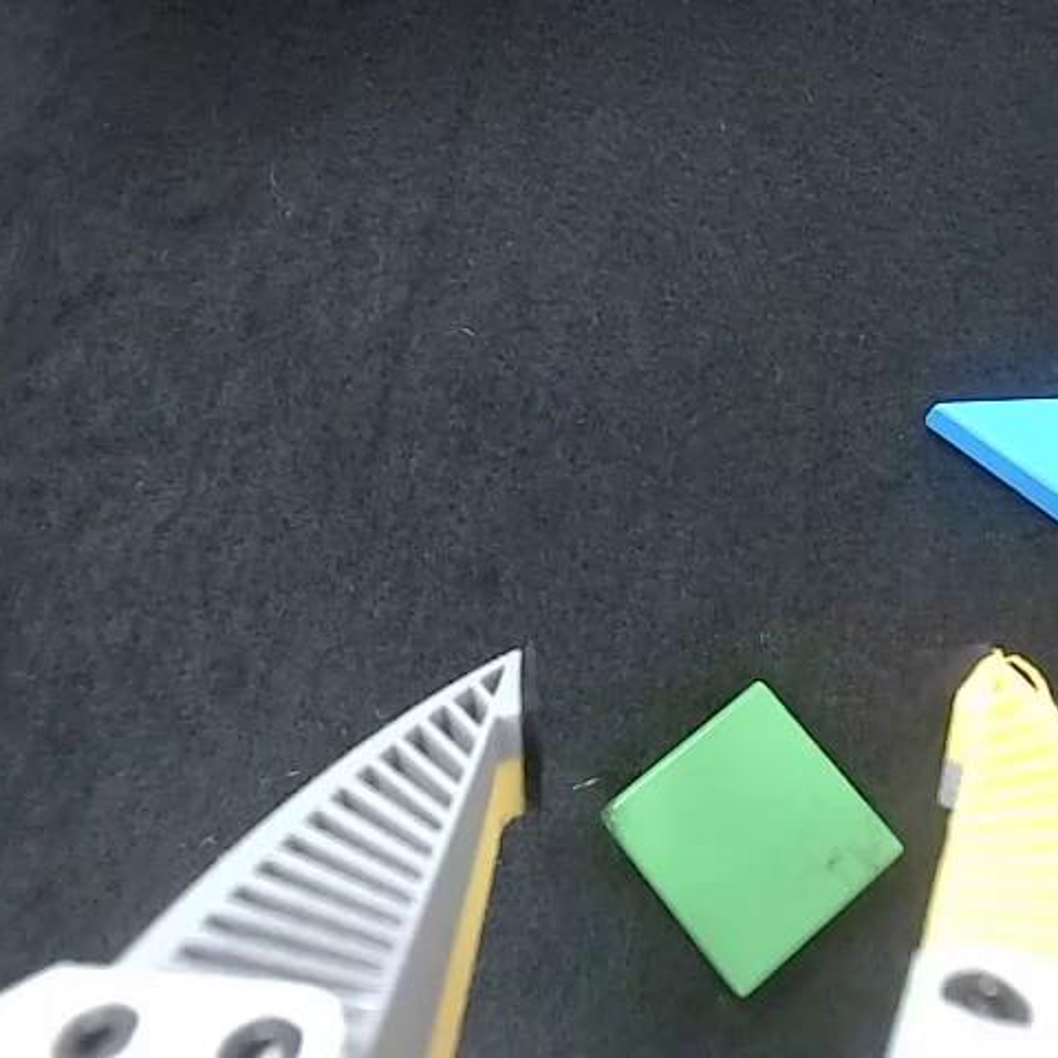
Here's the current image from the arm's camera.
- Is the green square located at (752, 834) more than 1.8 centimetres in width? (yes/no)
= yes
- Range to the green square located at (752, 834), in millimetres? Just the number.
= 161
